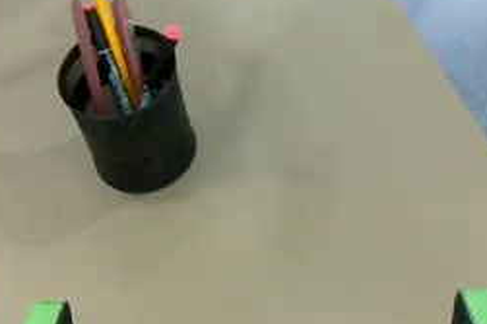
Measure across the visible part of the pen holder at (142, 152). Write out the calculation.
Actual span ~ 7.2 cm
Opposite edges: (82, 129), (181, 96)
Span in pixels = sqrt((181 - 82)**2 + (129 - 96)**2) = 104 px
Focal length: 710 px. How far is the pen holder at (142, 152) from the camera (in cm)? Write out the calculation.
Depth = focal length * actual span / span in pixels = 710 * 7.2 / 104 = 49.2 cm
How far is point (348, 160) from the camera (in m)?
0.53
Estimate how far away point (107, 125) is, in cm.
45.5
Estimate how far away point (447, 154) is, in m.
0.53
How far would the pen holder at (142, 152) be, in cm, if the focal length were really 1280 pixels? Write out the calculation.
Depth = focal length * actual span / span in pixels = 1280 * 7.2 / 104 = 88.6 cm
